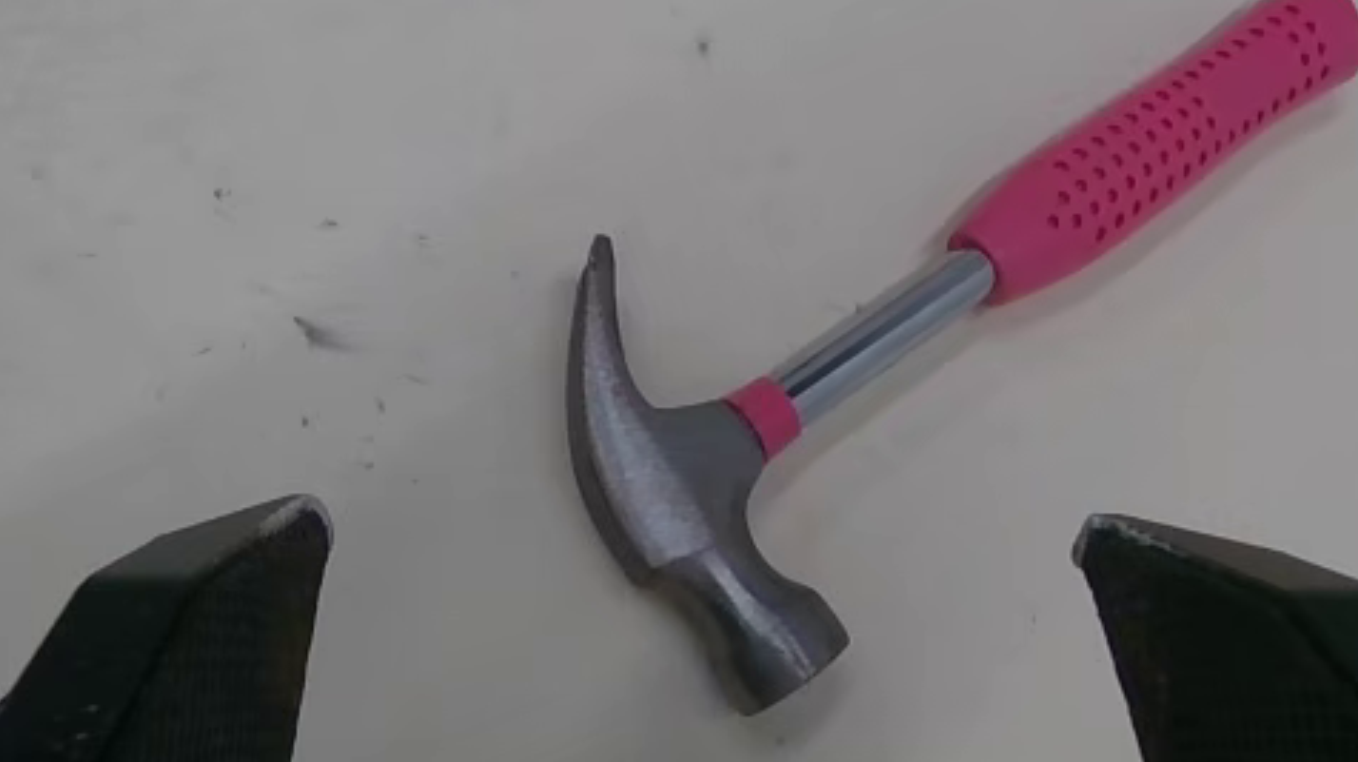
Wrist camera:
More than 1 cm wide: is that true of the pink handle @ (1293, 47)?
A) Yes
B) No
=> A)
